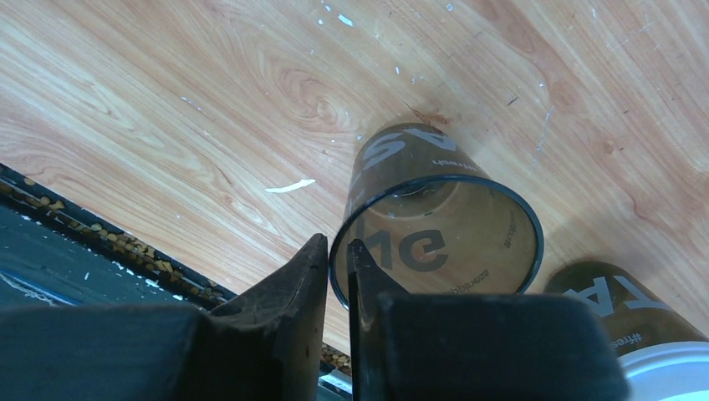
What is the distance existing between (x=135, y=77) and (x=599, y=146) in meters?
0.281

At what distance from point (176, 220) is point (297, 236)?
0.284 ft

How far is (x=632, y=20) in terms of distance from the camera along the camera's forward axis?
18.5 centimetres

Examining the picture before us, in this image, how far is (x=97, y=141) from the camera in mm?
226

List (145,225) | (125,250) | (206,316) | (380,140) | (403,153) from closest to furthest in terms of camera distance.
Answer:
1. (206,316)
2. (403,153)
3. (380,140)
4. (145,225)
5. (125,250)

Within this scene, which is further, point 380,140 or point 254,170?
point 254,170

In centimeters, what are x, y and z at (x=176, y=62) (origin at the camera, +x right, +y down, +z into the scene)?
(-9.8, -7.7, 20.1)

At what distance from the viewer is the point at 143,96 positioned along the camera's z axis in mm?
211

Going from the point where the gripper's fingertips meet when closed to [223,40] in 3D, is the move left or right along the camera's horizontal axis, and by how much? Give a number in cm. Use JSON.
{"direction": "left", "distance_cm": 6.4}

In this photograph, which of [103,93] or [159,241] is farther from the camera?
[159,241]

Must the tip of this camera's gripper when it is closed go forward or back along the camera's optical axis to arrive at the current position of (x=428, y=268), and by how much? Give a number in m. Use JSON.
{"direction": "forward", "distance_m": 0.046}

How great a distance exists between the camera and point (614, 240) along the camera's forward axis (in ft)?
0.838

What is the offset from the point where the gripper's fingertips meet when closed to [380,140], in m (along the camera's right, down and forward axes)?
(0.022, -0.050, 0.048)

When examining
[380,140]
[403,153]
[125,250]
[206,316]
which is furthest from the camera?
[125,250]

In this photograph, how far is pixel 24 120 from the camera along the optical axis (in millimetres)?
220

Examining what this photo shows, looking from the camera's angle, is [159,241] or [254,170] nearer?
[254,170]

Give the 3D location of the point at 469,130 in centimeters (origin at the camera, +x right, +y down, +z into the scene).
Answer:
(7.2, -4.1, 21.7)

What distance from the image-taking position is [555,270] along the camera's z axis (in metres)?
0.270

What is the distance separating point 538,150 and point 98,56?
0.265 metres

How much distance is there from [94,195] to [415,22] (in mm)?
237

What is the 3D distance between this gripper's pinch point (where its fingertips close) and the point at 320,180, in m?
0.093

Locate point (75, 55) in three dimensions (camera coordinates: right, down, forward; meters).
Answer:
(-0.155, -0.081, 0.200)

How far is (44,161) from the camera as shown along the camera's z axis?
23.4cm

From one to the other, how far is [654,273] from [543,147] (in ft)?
0.494

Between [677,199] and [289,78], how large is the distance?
0.265 m

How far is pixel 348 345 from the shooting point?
0.320 meters

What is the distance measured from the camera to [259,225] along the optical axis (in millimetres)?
256
